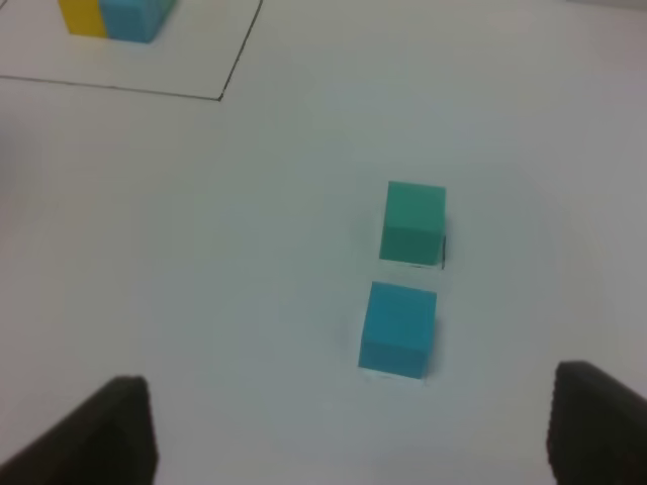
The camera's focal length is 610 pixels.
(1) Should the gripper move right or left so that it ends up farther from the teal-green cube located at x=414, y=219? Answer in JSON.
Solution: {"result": "left"}
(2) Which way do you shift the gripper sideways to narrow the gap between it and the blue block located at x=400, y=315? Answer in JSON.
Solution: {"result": "right"}
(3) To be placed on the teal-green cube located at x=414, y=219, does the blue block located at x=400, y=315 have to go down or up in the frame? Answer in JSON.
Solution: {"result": "up"}
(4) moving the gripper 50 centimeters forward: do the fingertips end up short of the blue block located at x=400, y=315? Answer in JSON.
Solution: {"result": false}
